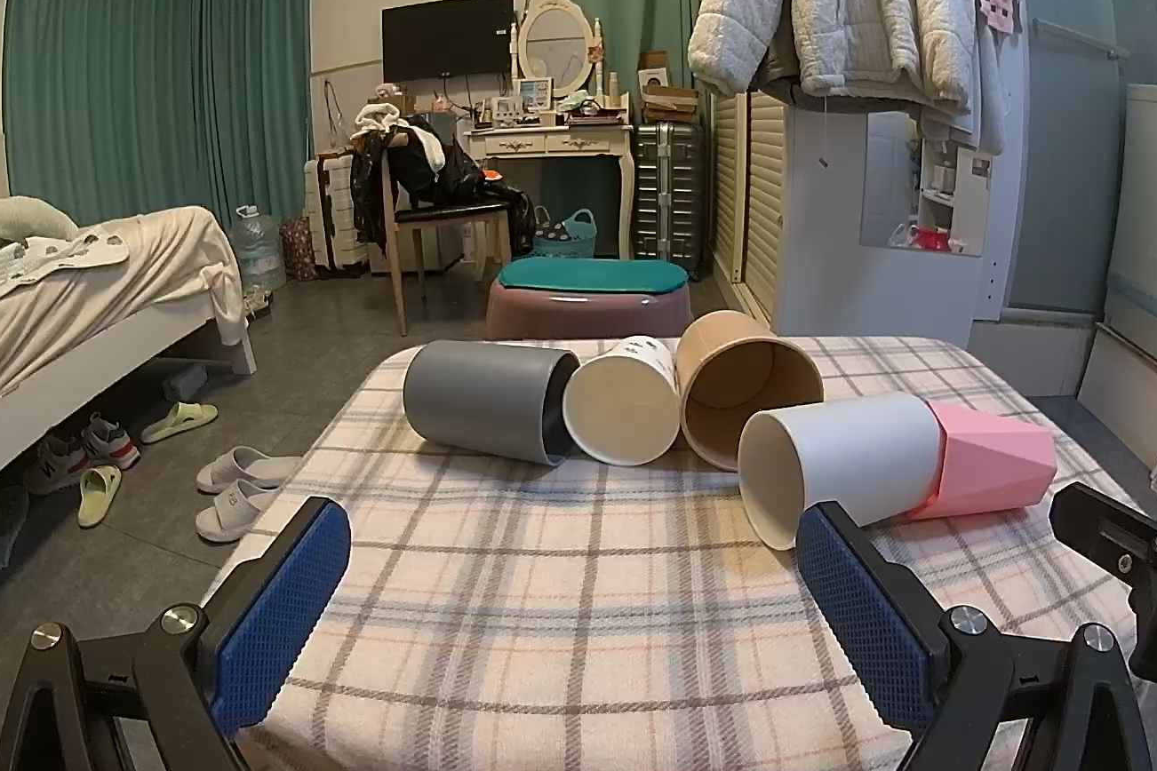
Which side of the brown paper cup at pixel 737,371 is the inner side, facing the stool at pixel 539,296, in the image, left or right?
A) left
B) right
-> A
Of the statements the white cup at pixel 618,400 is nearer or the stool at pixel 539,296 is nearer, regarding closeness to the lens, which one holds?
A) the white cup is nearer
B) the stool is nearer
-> A
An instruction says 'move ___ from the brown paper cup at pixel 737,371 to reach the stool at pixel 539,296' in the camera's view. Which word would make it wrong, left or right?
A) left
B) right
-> B
